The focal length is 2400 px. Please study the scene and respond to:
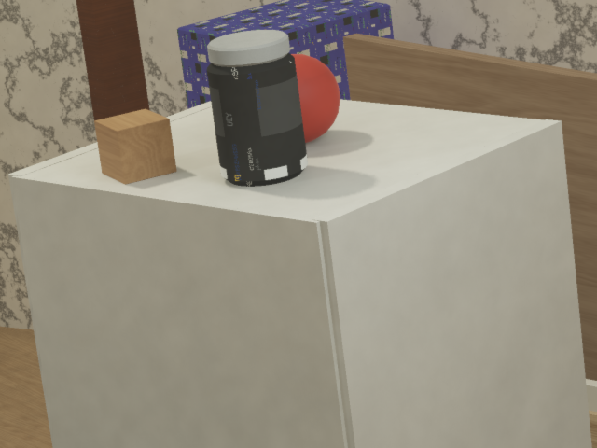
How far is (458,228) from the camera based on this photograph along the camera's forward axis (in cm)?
188.6

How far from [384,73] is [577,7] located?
2.27 metres

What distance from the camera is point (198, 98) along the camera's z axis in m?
4.90

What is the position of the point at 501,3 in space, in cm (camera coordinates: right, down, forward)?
(42.8, -46.6, 506.1)

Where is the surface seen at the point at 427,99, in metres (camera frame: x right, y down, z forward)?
(0.146, -0.140, 2.704)

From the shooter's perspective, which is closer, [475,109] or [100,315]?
[100,315]

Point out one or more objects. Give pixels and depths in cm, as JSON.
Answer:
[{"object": "block", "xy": [135, 146], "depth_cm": 194.3}]

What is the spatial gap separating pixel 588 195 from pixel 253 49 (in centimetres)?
75.0

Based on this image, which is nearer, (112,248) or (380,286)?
(380,286)

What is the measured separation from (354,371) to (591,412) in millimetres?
596

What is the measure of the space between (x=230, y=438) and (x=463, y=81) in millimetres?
829

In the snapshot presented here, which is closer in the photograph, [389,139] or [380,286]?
[380,286]

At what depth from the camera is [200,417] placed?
1937 mm

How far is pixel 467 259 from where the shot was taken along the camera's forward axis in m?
1.90

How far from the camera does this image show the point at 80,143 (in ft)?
19.11

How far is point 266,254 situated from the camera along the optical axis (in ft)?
5.99

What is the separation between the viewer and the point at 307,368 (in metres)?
1.83

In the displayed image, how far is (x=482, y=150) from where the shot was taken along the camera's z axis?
191.0 centimetres
